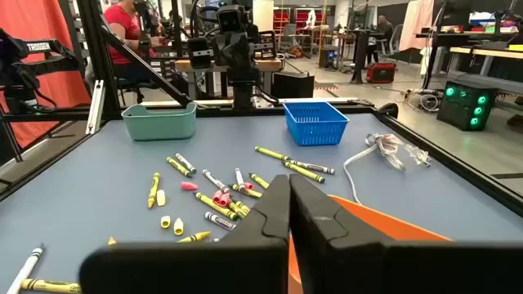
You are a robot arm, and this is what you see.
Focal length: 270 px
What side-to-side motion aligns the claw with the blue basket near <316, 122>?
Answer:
9.6 centimeters right
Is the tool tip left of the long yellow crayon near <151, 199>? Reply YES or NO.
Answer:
NO
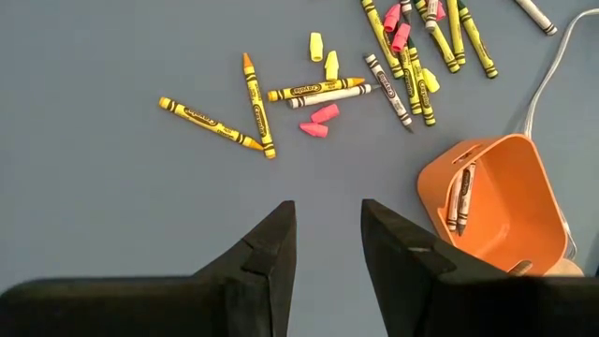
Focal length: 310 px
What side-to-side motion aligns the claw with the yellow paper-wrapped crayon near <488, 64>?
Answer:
18.3 centimeters right
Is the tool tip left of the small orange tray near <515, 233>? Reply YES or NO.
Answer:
YES
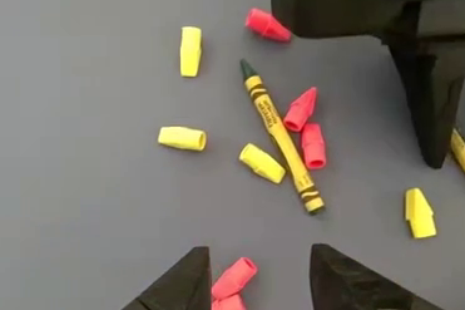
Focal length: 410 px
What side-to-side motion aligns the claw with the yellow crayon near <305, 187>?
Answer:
3.2 centimeters right
